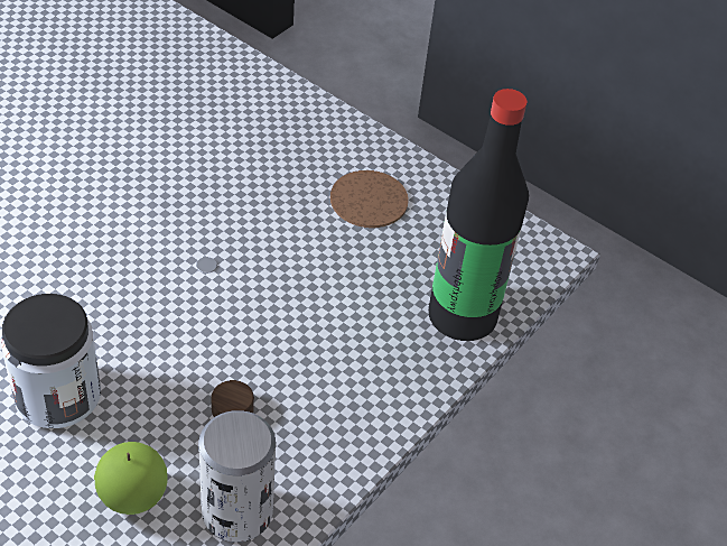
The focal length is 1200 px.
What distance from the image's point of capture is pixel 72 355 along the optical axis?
3.609 ft

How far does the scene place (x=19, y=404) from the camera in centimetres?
115.0

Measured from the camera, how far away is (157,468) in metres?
1.09

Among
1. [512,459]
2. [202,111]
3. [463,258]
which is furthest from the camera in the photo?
[512,459]

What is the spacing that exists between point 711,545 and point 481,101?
1.05 m

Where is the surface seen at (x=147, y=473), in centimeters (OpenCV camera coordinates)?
(-19.4, 18.0, 107.8)

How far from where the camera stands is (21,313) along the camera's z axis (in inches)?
43.82

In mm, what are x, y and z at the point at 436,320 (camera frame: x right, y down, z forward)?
(77, 50, 1281)

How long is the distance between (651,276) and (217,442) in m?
1.66

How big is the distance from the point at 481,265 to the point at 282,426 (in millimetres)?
253

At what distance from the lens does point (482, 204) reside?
1.14m

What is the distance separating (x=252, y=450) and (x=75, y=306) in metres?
0.23

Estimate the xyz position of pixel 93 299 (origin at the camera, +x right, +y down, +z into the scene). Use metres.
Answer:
(-0.287, 0.029, 1.277)

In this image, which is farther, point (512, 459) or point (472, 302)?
point (512, 459)

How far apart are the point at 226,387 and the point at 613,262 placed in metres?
1.51

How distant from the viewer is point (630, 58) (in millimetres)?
2306

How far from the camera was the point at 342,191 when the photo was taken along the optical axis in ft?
4.63

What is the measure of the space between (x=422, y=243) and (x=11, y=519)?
0.54 m

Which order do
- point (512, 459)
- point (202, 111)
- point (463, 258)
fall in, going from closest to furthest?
1. point (463, 258)
2. point (202, 111)
3. point (512, 459)

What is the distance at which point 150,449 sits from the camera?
110.0cm

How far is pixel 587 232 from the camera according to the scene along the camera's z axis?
2.59 meters
